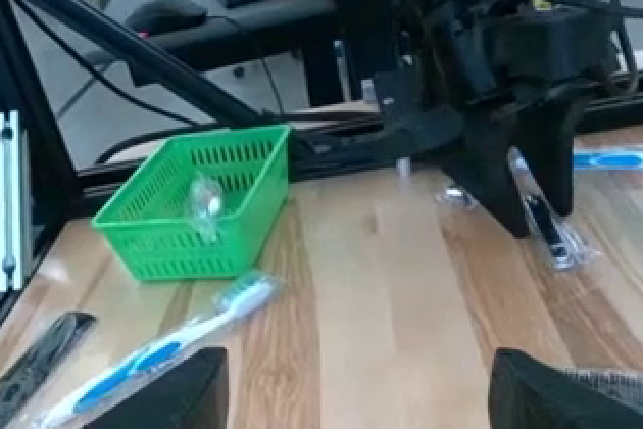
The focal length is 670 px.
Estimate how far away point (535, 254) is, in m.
0.421
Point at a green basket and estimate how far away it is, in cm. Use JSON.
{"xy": [162, 248], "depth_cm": 45.4}
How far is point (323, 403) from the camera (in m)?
0.346
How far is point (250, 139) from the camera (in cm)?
54.9
